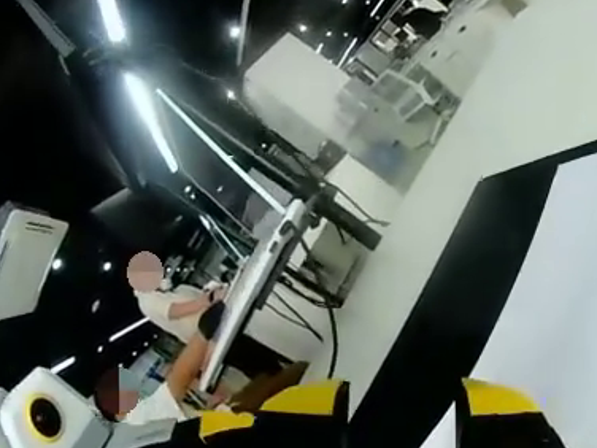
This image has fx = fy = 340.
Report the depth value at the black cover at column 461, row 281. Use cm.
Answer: Roughly 23.4 cm from the viewpoint.
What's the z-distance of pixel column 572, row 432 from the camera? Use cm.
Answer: Looks like 8.1 cm.
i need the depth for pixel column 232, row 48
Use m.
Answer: I'd say 3.871 m.
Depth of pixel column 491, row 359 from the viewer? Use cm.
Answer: Around 15.7 cm.
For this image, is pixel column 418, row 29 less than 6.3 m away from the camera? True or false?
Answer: True
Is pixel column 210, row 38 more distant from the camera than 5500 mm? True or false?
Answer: False
